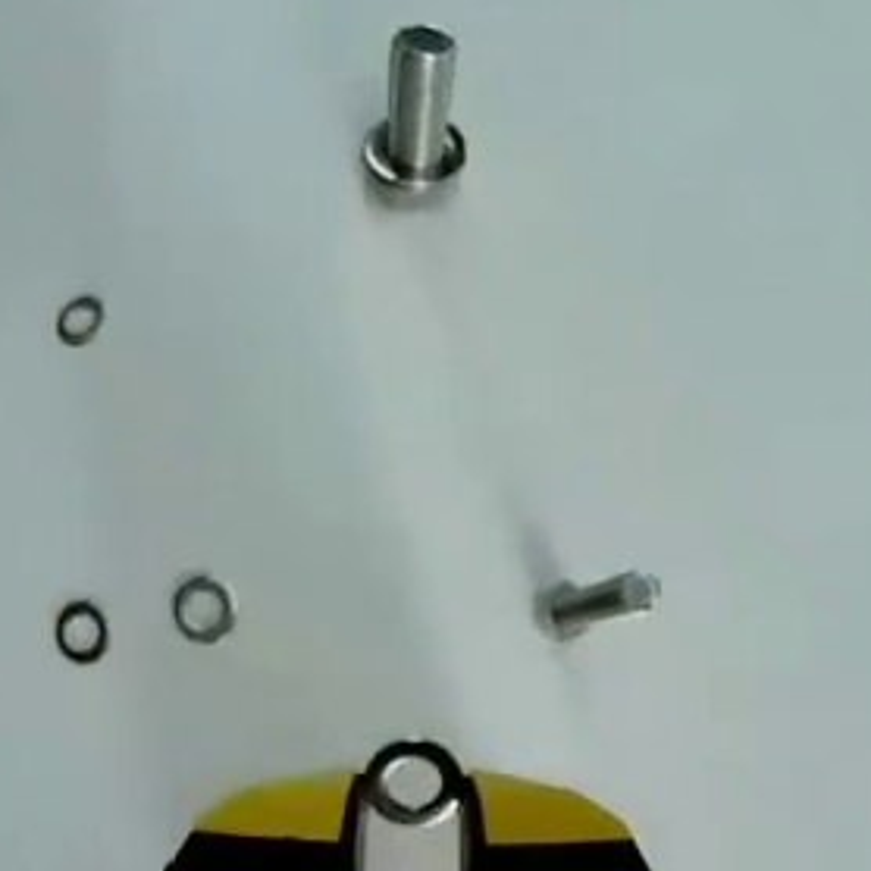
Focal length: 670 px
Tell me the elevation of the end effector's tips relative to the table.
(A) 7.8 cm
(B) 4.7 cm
B
